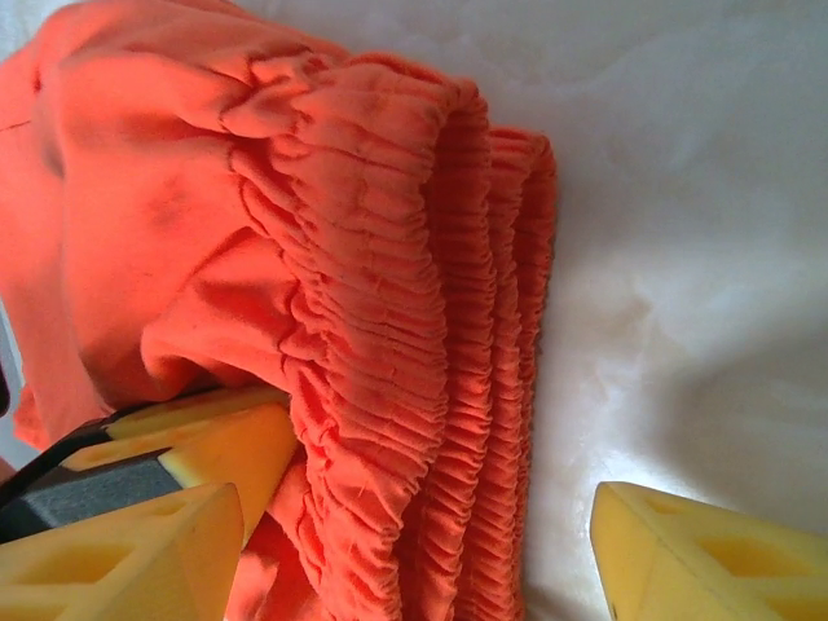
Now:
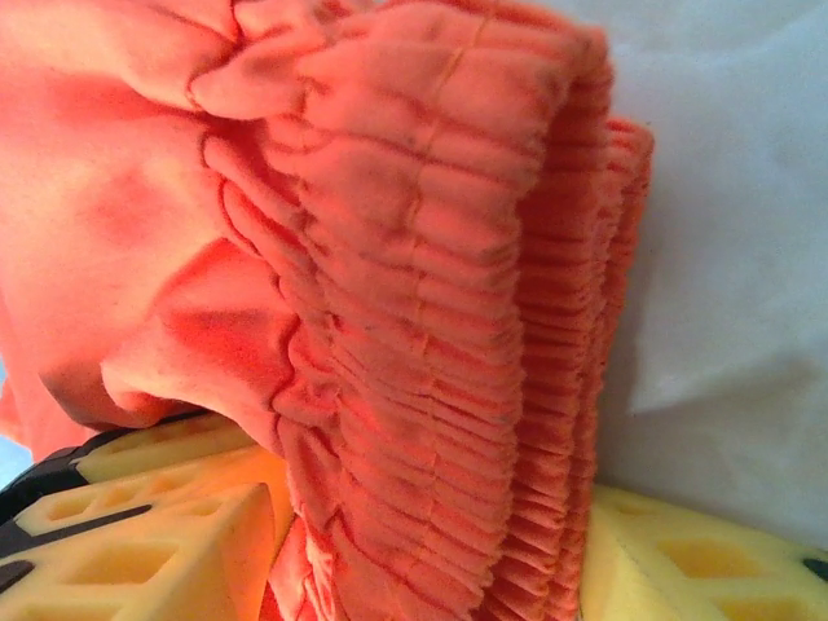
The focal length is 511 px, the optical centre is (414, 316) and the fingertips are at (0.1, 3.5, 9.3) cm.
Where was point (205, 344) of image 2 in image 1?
[229, 305]
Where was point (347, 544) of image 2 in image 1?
[334, 446]
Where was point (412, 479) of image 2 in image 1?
[378, 389]
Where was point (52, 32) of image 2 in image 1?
[125, 81]
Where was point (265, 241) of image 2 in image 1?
[272, 222]
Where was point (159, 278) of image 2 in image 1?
[194, 259]
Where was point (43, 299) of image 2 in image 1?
[102, 280]
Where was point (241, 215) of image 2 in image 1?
[255, 204]
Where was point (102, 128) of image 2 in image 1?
[158, 147]
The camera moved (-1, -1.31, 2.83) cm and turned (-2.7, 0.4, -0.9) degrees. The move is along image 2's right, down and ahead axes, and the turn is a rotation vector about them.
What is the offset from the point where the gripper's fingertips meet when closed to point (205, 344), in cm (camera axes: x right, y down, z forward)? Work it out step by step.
In image 1: (229, 305)
Lens distortion: small
Without the rotation = (229, 305) rotated by (2.7, -0.4, 0.9) degrees = (225, 278)
Parallax in y = 278 - 344 = -66 px
Pixels from centre = 278 - 316 = -38 px
Depth = (focal length * move down - pixels from centre * move ahead) / parallax = (511 * (-1.31) - (-38) * 2.83) / (-66) = (-669.41 - (-107.54)) / (-66) = -561.87 / (-66) = 8.5 cm
Right of the camera = (x - centre x) * depth / focal length = (205 - 414) * 8.5 / 511 = -3.5 cm
Down from the camera = (y - centre y) * depth / focal length = (344 - 316) * 8.5 / 511 = 0.5 cm
From the fingertips = (right, down, depth) - fingertips = (-3.5, 0.5, 8.5) - (0.1, 3.5, 9.3) = (-3.6, -3.0, -0.8) cm
Between the fingers? no
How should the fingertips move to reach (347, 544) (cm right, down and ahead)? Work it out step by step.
In image 1: (334, 446)
Lens distortion: small
Without the rotation = (334, 446) rotated by (2.7, -0.4, 0.9) degrees = (329, 419)
Parallax in y = 419 - 544 = -125 px
Pixels from centre = 419 - 316 = 103 px
Depth = (focal length * move down - pixels from centre * move ahead) / parallax = (511 * (-1.31) - 103 * 2.83) / (-125) = (-669.41 - 291.49) / (-125) = -960.9 / (-125) = 7.7 cm
Right of the camera = (x - centre x) * depth / focal length = (347 - 414) * 7.7 / 511 = -1.0 cm
Down from the camera = (y - centre y) * depth / focal length = (544 - 316) * 7.7 / 511 = 3.4 cm
From the fingertips = (right, down, depth) - fingertips = (-1.0, 3.4, 7.7) - (0.1, 3.5, 9.3) = (-1.1, -0.1, -1.6) cm
Between the fingers? yes
